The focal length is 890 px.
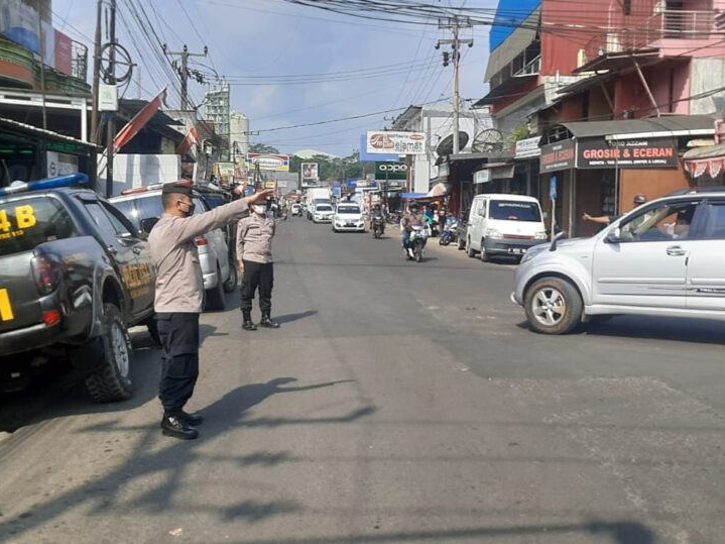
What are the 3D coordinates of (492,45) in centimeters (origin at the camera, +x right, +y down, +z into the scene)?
(760, -1319, 5182)

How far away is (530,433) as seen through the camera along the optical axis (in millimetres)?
5992

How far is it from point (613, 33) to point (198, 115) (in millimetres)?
20010

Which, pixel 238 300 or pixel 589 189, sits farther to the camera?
pixel 589 189

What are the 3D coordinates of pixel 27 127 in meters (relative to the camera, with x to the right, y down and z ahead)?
(-5.17, -2.23, 14.04)

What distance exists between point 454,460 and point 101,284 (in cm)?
321

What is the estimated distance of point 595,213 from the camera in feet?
103

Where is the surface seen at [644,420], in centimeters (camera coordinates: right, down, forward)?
(202, 106, 631)

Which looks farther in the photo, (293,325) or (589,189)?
(589,189)

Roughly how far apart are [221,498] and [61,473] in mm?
1140

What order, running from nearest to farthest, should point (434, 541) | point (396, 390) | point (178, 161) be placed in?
point (434, 541), point (396, 390), point (178, 161)

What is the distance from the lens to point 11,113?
24.7 m

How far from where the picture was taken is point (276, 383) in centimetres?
783

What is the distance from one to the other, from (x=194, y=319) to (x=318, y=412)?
50.7 inches

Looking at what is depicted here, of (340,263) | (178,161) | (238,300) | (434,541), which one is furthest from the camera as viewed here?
(178,161)

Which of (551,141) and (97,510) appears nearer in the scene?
(97,510)

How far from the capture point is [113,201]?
13.6 meters

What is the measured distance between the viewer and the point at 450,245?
34916 mm

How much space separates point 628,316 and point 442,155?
1438 inches

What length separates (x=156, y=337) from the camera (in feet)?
33.1

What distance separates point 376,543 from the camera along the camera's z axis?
4.12m

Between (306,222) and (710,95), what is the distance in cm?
4221

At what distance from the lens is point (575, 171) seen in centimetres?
2963
